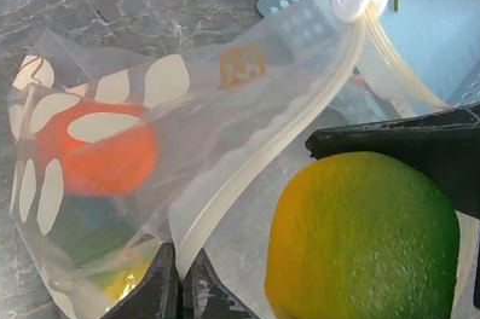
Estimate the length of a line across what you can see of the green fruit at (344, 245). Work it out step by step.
Physical size ≈ 5.6 cm
Edges: (269, 241), (457, 253)
Size in pixels = √((457 - 269)² + (253 - 241)²) = 188 px
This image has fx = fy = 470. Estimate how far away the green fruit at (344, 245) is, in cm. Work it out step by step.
Depth = focal length × physical size / size in pixels = 470 × 5.6 / 188 = 14.0 cm
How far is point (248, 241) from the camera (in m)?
0.385
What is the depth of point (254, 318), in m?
0.088
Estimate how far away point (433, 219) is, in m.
0.141
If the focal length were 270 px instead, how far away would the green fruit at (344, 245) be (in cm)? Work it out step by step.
Depth = focal length × physical size / size in pixels = 270 × 5.6 / 188 = 8.0 cm
